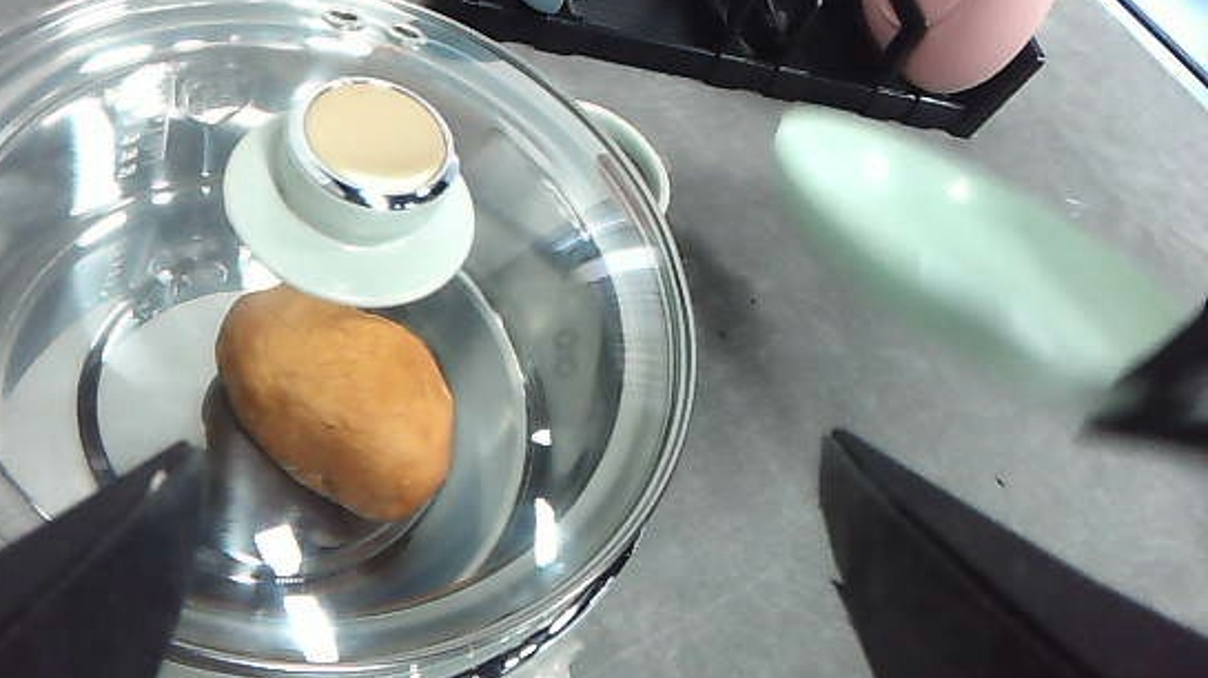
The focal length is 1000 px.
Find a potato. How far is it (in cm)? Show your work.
Pixel: (338, 388)
Endpoints: (217, 339), (451, 456)
Apparent size = sqrt((451 - 217)^2 + (456 - 339)^2) = 262 px
Real size: about 8.8 cm
Depth = focal length * real size / apparent size = 1000 * 8.8 / 262 = 33.6 cm
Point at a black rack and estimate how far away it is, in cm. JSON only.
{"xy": [703, 12], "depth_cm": 69.4}
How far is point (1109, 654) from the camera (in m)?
0.077
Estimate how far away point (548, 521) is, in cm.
30.2
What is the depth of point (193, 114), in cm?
37.2
